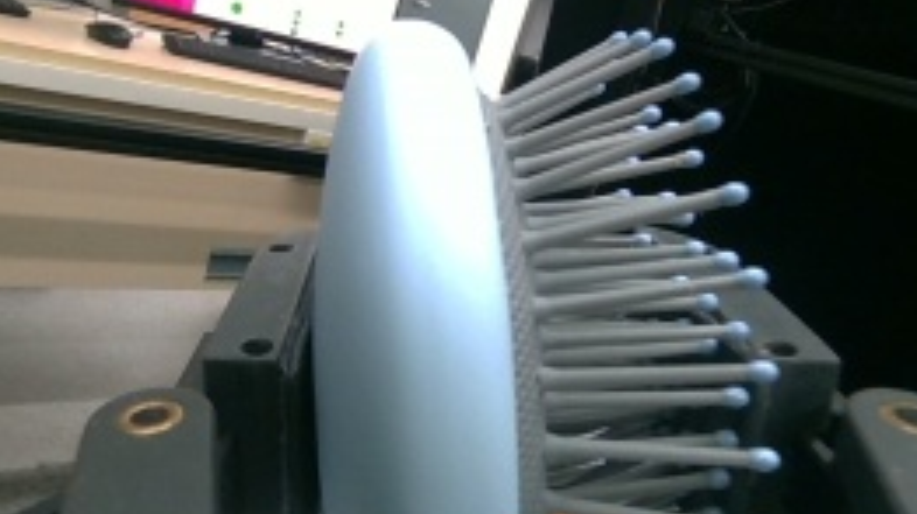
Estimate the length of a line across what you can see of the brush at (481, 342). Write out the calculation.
True size ≈ 4.7 cm
Endpoints: (316, 342), (733, 342)
Size in the image = 733 − 316 = 417 px
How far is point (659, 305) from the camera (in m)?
0.091
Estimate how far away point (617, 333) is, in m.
0.088
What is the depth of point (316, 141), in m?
1.398
